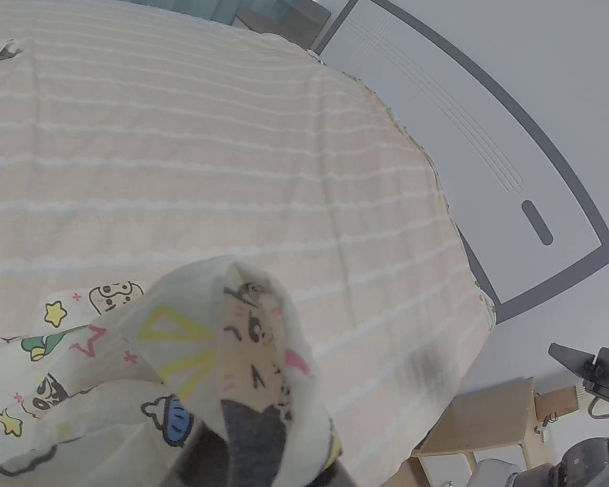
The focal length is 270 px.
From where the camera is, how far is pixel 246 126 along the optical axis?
21.35 inches

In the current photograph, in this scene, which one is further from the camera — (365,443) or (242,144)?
(242,144)

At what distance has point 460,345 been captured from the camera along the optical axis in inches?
22.75

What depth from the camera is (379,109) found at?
0.91m

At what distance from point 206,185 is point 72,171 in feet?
0.63

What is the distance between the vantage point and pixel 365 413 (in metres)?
0.34

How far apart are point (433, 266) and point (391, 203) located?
179 millimetres

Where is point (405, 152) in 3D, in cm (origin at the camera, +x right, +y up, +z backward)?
(30.3, 26.6, -77.5)

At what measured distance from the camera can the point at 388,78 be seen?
1030mm

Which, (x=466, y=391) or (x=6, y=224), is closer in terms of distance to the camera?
(x=6, y=224)

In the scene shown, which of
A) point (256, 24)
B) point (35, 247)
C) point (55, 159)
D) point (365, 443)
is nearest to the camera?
point (35, 247)

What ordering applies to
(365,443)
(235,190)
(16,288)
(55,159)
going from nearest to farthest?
(16,288), (55,159), (365,443), (235,190)

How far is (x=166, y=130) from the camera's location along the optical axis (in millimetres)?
400

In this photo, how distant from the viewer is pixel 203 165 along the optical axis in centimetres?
40.6

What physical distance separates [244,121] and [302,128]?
166mm

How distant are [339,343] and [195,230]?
0.26 metres

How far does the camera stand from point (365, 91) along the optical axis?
3.137 feet

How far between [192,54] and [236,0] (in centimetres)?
94.4

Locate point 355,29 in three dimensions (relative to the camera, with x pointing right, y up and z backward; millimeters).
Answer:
(282, 1007, -1093)

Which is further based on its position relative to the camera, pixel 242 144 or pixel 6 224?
pixel 242 144

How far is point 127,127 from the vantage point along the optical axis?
35.3cm

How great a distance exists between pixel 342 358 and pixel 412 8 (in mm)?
1333

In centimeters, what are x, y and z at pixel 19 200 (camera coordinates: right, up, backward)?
(-32.0, 5.0, -20.3)
